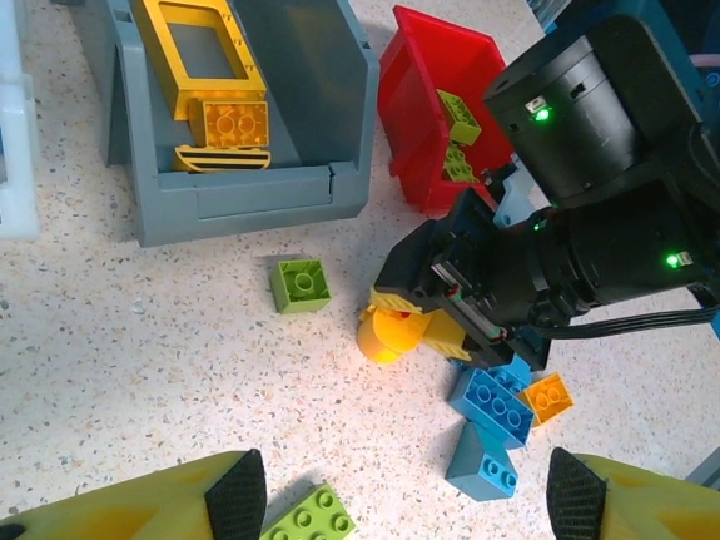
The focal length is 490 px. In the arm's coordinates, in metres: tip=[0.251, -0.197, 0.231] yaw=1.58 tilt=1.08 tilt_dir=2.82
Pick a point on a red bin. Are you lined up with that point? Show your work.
Red bin: at (418, 113)
Where the gripper would land if lowered straight down: (196, 534)
Offset right in the image ≈ 0.102 m
Offset up in the image ≈ 0.321 m
Image right, in the arm's axes = (cos(yaw), sin(yaw)) = (cos(1.58), sin(1.58)) = (-0.009, 1.000)
Image up, in the arm's axes = (-sin(yaw), cos(yaw)) = (-1.000, -0.009)
Move = offset right × image right + offset up × image up = 0.102 × (-0.009, 1.000) + 0.321 × (-1.000, -0.009) = (-0.322, 0.099) m
New position = tip + move = (0.251, -0.197) + (-0.322, 0.099) = (-0.071, -0.098) m
Length of the move = √((-0.322)² + 0.099²) = 0.337 m
Lined up (within 0.02 m)? 0.337 ≥ 0.02, so no
